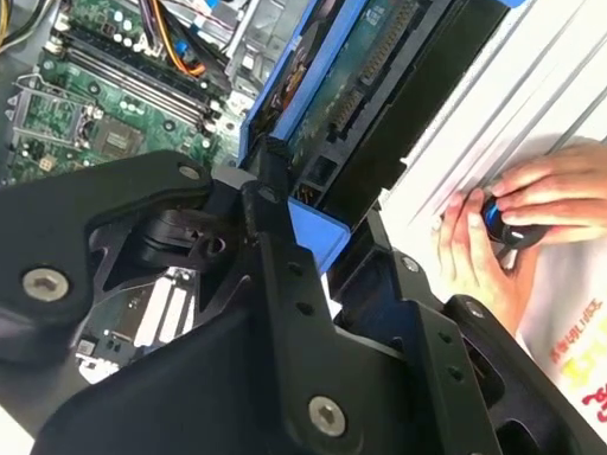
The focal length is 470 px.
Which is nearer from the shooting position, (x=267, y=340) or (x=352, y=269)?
(x=267, y=340)

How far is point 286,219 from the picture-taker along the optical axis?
0.366 feet

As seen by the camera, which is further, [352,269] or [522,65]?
[522,65]

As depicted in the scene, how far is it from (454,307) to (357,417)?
6.0cm

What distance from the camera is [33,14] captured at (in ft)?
1.25

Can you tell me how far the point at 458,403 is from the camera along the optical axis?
0.08 meters

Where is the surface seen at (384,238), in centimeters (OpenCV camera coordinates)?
(2.3, 0.3, 13.8)

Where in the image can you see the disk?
[378, 84]

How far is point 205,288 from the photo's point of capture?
0.384ft

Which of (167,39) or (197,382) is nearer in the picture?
(197,382)

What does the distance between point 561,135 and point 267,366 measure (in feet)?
1.66

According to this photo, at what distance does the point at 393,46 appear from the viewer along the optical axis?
0.371 feet

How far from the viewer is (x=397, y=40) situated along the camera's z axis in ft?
0.37

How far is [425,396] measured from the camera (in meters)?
0.08

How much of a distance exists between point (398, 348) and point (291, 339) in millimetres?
33

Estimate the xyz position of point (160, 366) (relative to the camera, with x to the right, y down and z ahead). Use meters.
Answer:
(-0.021, 0.020, 0.068)

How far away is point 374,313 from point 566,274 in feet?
1.88

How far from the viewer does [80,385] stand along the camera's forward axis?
6.7cm
